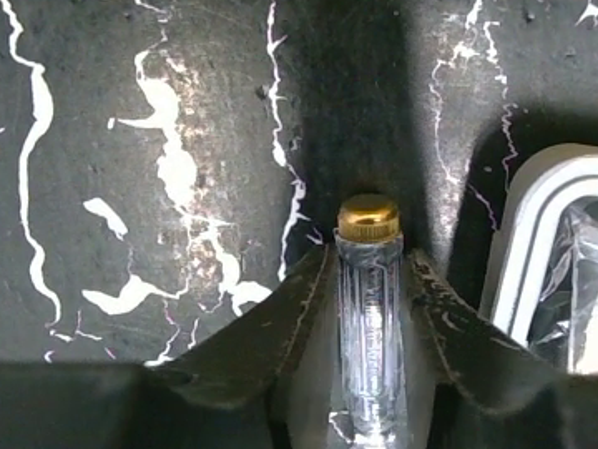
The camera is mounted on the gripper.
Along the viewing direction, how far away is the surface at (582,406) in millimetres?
34
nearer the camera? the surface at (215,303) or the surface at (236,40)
surface at (236,40)
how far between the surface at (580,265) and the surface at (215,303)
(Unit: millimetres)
84
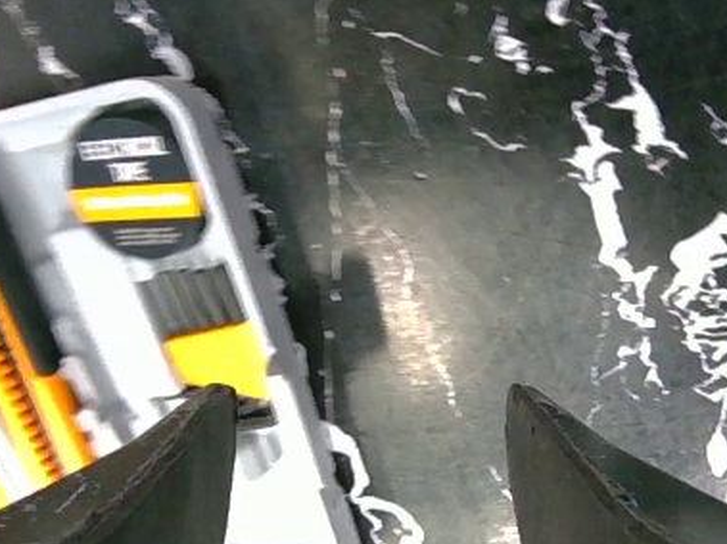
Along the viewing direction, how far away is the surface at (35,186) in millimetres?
244
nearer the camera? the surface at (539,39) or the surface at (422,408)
surface at (539,39)
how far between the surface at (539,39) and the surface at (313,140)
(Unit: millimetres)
68
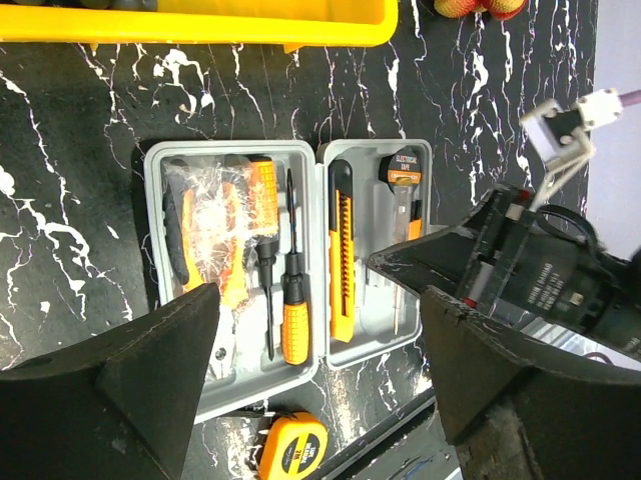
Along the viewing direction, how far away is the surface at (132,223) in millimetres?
256
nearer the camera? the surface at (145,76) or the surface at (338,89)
surface at (145,76)
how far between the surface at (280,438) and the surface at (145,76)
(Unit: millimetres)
301
